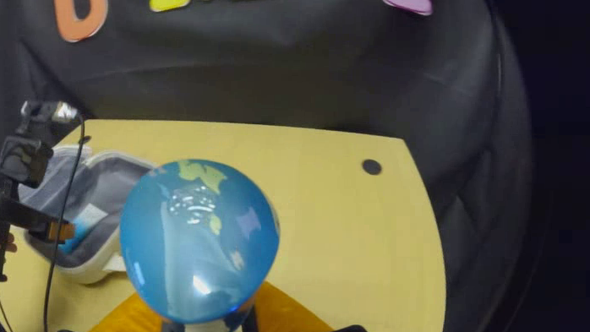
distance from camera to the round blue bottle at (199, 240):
2.5 in
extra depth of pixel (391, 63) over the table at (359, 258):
6.4 in
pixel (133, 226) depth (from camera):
2.6 in
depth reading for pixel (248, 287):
2.5 in
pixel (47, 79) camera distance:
26.4 in
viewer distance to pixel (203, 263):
2.4 in
